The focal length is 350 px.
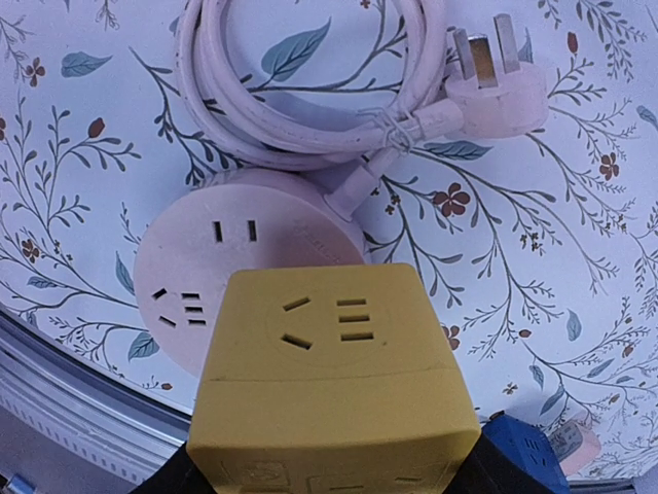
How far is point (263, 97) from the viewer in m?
0.128

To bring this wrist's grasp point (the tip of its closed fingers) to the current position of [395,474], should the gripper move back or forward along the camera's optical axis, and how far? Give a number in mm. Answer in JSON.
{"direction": "back", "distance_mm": 33}

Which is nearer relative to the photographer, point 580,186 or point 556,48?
point 556,48

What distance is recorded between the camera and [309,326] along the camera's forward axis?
82mm

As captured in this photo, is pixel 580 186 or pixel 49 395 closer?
pixel 580 186

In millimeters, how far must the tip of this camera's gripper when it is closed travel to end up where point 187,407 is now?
152

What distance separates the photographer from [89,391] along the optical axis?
0.671ft

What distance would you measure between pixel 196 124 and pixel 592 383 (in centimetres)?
29.2

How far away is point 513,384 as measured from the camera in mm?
187

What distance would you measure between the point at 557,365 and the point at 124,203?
26.2cm

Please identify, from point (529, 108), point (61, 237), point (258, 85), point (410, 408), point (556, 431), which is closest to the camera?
point (410, 408)

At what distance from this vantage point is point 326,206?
0.405 feet

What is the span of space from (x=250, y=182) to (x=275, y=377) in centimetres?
6.9

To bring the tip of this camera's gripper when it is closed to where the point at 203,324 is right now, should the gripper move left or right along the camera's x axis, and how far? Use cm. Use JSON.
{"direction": "left", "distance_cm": 5.3}

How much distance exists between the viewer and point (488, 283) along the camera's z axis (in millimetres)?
158

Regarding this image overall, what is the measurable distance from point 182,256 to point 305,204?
0.051 metres

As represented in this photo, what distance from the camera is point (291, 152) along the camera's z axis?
0.437 ft

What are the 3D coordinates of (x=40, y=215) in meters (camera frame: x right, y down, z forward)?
(-0.162, -0.016, 0.149)

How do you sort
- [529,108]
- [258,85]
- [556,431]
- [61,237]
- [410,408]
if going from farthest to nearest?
[556,431] > [61,237] > [258,85] > [529,108] > [410,408]

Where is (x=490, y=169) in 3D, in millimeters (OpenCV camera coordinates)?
(68, -32, 137)

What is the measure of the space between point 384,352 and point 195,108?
117 mm

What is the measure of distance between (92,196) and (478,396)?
0.244m

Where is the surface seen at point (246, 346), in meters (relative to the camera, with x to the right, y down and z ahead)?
(-0.019, 0.023, 0.076)

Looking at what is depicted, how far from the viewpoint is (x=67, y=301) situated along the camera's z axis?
0.170 meters

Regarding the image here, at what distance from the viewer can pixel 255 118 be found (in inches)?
4.86

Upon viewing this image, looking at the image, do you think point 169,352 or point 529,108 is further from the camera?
point 169,352

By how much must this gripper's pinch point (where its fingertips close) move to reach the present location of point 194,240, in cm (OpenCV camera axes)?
(-5.0, -5.4, 2.8)
